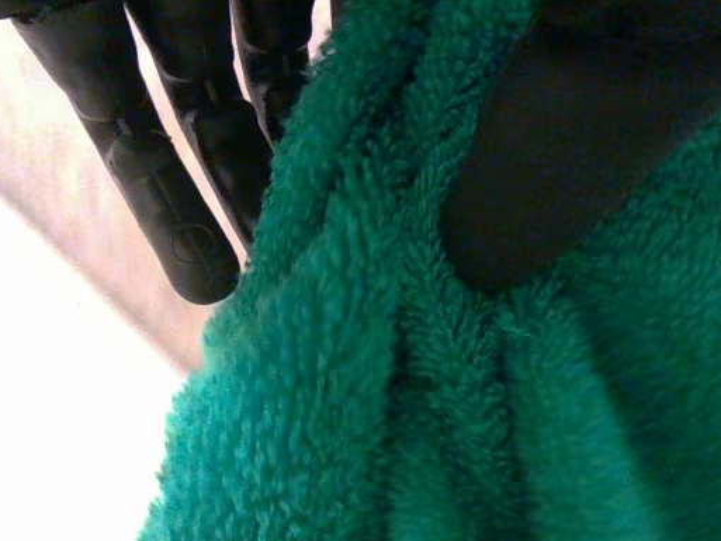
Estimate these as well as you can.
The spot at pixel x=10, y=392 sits 551 mm from the camera.
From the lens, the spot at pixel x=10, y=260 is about 570 mm away.
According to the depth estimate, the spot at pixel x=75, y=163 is 561 mm from the camera.
